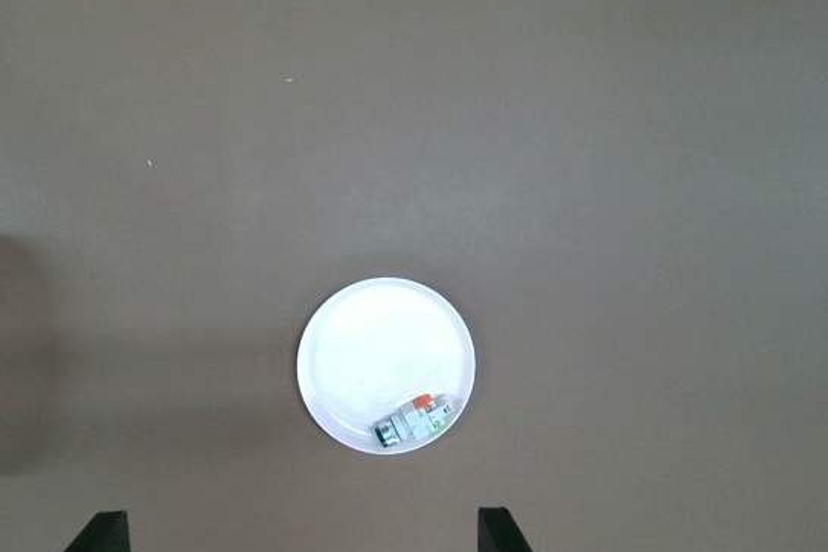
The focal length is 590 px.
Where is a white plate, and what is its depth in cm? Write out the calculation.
Pixel: (386, 342)
Opposite edges: (298, 365), (474, 365)
Size in pixels = 474 − 298 = 176 px
Actual size ≈ 18.5 cm
Distance = focal length × actual size ÷ size in pixels = 590 × 18.5 ÷ 176 = 62.0 cm
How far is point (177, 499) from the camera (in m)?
0.635
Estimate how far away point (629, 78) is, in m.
0.611
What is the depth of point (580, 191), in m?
0.618
